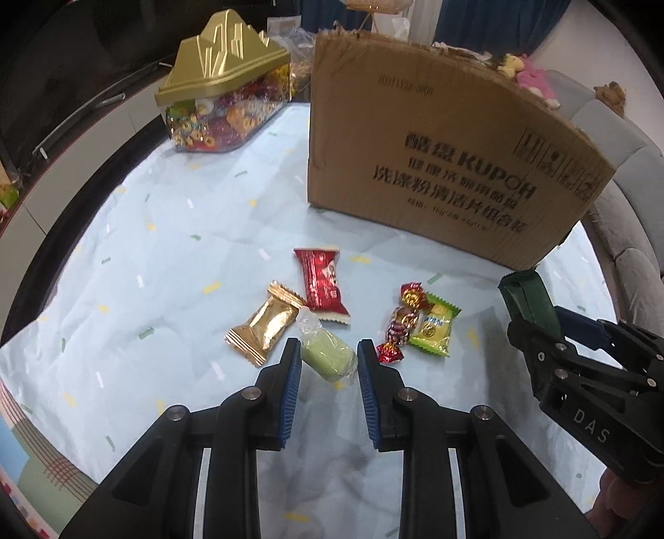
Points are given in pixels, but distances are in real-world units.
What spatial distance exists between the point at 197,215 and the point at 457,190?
0.23 m

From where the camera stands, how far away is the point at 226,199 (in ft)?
0.74

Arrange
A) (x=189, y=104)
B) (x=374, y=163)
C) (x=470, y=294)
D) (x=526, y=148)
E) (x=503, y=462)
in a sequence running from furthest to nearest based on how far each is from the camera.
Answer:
1. (x=189, y=104)
2. (x=470, y=294)
3. (x=374, y=163)
4. (x=526, y=148)
5. (x=503, y=462)

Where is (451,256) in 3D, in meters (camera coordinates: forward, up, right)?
(0.208, 0.023, 0.109)

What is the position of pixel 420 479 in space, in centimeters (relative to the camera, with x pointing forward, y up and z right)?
(4.3, -4.6, 2.1)

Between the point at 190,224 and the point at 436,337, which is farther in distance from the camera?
the point at 190,224

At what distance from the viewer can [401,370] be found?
157 mm

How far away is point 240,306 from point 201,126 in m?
0.23

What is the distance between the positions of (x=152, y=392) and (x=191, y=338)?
2.04 inches

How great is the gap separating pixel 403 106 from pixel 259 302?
6.33 inches

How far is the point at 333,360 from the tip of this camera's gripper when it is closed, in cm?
2.2

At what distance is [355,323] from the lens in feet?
0.56

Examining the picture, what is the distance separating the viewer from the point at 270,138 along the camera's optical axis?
0.29 meters

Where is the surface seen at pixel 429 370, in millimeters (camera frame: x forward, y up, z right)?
(157, -61, 69)

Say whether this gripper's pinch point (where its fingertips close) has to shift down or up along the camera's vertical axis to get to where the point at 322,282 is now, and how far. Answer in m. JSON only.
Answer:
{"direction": "up", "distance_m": 0.034}

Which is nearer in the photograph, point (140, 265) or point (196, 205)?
point (140, 265)

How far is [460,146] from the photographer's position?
13.1cm

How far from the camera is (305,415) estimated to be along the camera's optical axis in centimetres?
14.0

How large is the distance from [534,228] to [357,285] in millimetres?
157

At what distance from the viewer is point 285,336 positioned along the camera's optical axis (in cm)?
16.5

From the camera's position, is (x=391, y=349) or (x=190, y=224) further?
(x=190, y=224)

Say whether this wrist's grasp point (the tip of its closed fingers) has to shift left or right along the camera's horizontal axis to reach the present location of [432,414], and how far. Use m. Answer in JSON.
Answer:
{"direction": "right", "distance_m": 0.031}

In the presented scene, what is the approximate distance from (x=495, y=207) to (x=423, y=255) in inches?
2.91

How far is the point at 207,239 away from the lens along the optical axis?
0.20 meters

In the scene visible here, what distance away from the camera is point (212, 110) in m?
0.22

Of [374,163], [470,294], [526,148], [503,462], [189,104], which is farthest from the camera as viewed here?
[189,104]

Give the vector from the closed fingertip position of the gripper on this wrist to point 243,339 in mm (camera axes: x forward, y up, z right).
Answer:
(21, -2, -53)
